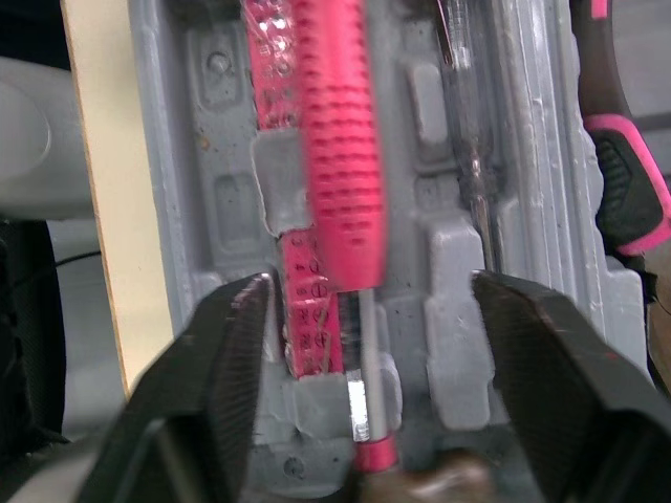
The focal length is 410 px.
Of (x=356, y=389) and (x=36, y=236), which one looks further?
(x=36, y=236)

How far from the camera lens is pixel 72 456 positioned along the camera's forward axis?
0.254 metres

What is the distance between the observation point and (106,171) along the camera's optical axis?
0.152 m

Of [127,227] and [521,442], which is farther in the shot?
[127,227]

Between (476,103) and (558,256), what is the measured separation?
0.176ft

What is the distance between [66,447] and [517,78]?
32.1cm

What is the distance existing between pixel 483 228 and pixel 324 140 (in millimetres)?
58

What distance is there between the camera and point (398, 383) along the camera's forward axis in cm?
13.0

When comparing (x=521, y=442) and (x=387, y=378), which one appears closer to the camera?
(x=521, y=442)

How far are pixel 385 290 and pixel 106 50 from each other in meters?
0.134

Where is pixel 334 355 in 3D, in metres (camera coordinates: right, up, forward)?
(-0.001, -0.033, 0.129)

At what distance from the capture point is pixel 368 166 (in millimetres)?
116

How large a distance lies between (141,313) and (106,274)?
0.067 feet

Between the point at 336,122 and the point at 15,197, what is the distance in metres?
0.217

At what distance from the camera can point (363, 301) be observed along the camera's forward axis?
132mm

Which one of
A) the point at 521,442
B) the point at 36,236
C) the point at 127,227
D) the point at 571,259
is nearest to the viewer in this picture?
the point at 521,442

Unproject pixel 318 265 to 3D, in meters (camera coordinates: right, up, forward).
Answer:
(-0.006, -0.004, 0.127)

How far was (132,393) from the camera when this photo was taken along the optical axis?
0.202 ft

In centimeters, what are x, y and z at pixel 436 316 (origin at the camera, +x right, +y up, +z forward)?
(3.1, -2.0, 12.9)

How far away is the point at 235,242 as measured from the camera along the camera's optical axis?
0.456 ft

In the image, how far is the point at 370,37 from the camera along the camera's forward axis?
13.4 cm

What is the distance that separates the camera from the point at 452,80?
0.426ft

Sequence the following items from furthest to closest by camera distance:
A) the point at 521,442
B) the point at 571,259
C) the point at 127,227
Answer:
1. the point at 127,227
2. the point at 571,259
3. the point at 521,442
